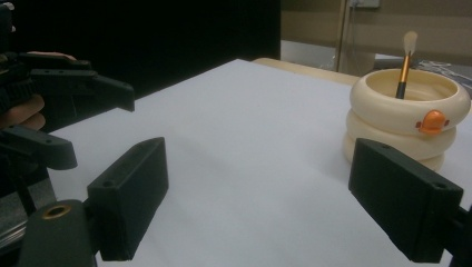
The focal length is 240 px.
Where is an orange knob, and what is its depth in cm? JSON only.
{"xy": [433, 120], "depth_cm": 20.8}
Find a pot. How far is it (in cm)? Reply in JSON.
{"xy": [406, 116], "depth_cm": 21.7}
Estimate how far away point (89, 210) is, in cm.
6.5
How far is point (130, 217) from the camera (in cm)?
6.8
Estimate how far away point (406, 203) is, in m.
0.07
